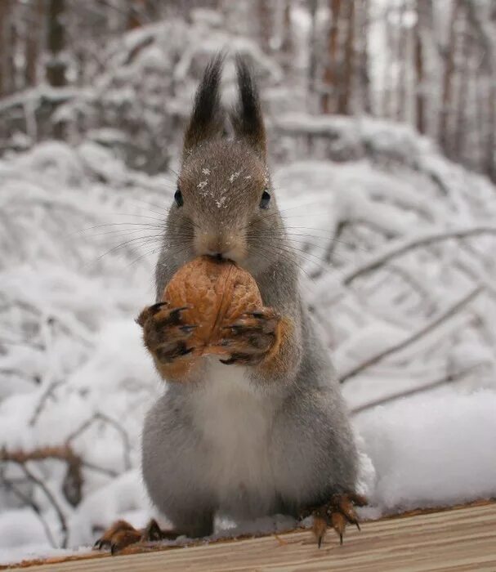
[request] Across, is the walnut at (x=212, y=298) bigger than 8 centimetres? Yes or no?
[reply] No
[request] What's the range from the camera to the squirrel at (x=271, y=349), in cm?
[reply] 35.8
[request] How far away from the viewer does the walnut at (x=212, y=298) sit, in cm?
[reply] 34.8
